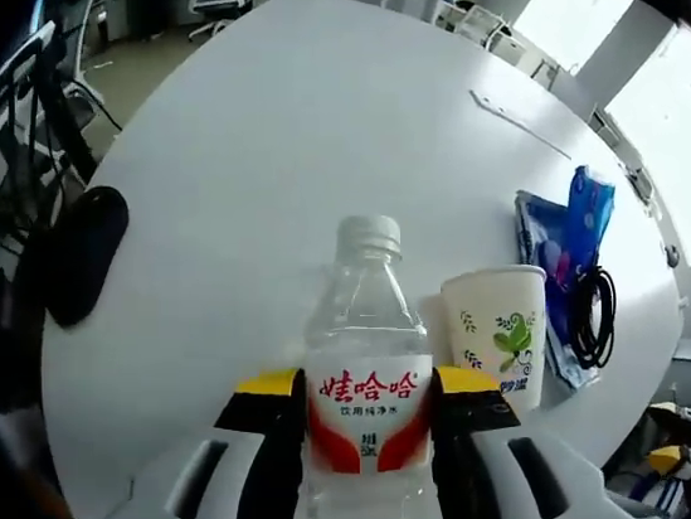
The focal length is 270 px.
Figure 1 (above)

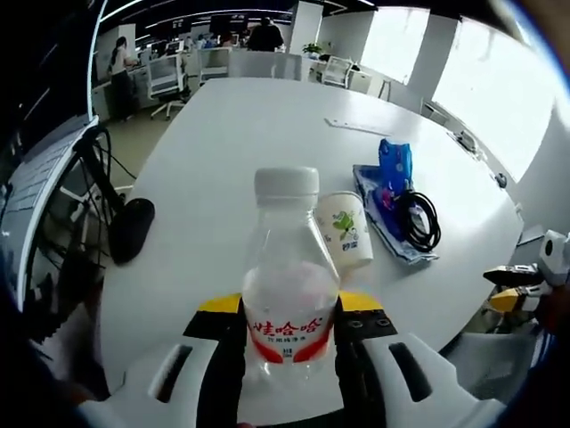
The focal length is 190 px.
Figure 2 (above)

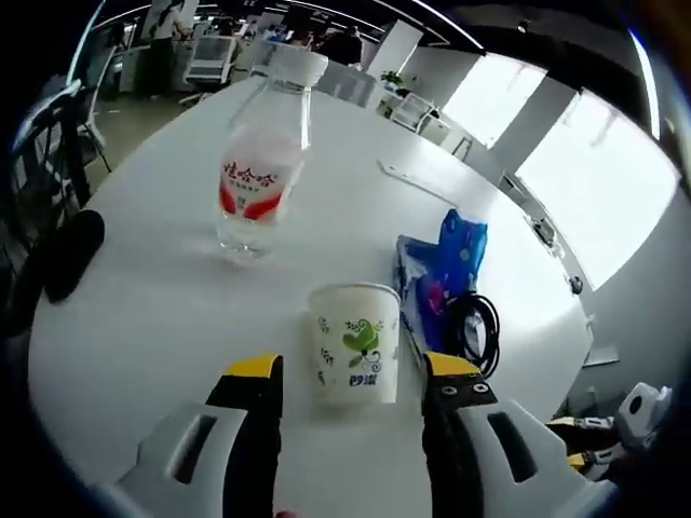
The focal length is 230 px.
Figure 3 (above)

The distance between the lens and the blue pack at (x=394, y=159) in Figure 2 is 294 millimeters.
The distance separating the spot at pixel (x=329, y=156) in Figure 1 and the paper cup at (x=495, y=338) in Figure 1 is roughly 176 millimeters.
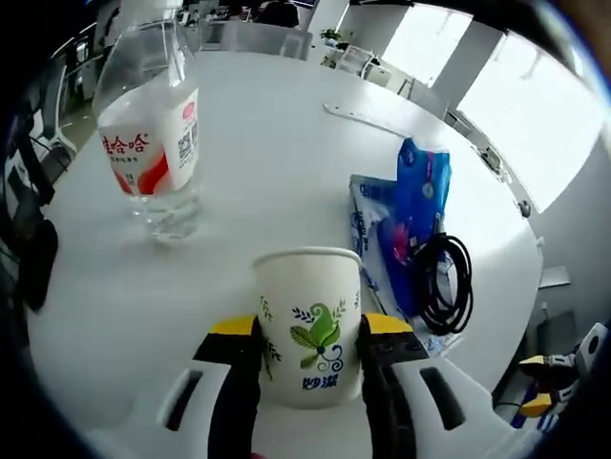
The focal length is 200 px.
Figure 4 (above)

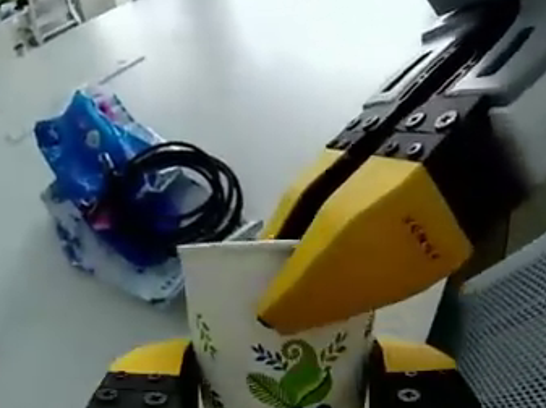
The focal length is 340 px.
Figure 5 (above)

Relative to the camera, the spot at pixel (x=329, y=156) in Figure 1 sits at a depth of 204 millimeters.
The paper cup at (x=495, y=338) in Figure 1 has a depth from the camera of 119 millimeters.
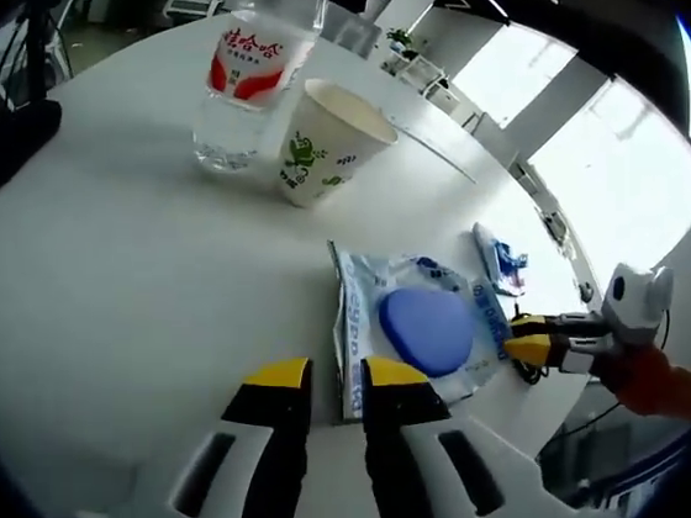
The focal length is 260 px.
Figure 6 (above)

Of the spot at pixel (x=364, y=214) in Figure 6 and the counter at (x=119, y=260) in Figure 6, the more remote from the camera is the spot at pixel (x=364, y=214) in Figure 6.
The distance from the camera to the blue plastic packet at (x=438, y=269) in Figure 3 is 244 millimeters.
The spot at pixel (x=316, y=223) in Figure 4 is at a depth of 192 millimeters.
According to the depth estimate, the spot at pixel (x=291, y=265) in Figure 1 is 159 millimeters from the camera.
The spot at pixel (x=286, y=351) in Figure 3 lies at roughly 162 millimeters from the camera.
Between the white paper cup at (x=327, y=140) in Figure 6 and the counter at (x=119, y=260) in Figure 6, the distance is 140 millimeters.
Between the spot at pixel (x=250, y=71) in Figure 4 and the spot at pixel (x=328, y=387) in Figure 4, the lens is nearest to the spot at pixel (x=328, y=387) in Figure 4.
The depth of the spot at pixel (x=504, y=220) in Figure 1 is 227 millimeters.
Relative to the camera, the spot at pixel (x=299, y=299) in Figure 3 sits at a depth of 195 millimeters.
